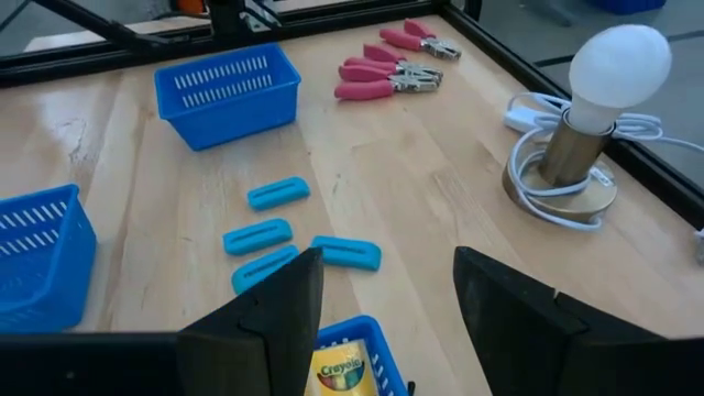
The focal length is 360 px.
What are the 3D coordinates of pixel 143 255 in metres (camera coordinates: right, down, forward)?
(-0.187, 0.050, 0.315)

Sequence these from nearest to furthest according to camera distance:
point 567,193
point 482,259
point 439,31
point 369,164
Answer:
point 482,259 < point 567,193 < point 369,164 < point 439,31

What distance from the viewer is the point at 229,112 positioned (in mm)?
386

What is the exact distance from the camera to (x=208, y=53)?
57.7cm

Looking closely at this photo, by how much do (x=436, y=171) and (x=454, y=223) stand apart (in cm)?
6.9

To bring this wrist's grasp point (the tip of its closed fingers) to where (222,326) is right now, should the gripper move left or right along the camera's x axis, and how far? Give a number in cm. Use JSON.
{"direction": "left", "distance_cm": 3.3}

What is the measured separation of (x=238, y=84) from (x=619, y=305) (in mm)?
466

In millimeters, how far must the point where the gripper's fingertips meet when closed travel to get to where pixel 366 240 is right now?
206

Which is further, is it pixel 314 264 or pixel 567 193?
pixel 567 193

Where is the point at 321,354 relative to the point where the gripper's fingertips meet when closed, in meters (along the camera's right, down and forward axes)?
(-0.029, 0.069, 0.092)

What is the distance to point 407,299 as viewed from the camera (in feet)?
0.901

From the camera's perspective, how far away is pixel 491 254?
0.297 meters

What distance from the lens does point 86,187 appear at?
0.378 m

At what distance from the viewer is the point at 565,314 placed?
0.065 metres

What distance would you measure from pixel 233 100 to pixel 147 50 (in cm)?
28.9

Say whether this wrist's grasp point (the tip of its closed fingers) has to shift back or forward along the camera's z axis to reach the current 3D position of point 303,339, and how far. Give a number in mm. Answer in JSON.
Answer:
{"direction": "back", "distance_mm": 28}

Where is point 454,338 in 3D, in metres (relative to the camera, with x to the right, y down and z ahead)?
(0.072, 0.098, 0.253)

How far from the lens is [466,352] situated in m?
0.246

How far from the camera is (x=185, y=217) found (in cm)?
34.3

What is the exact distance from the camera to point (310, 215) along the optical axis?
336 millimetres

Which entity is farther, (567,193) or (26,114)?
(26,114)

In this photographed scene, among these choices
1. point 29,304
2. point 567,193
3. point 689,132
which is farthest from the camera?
point 689,132

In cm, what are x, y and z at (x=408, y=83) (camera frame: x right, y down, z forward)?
(7.1, -15.1, 46.2)

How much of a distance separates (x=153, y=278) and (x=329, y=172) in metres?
0.188

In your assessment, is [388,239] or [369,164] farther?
[369,164]

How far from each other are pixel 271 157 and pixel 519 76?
0.341m

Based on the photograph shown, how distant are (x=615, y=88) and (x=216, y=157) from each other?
371 mm
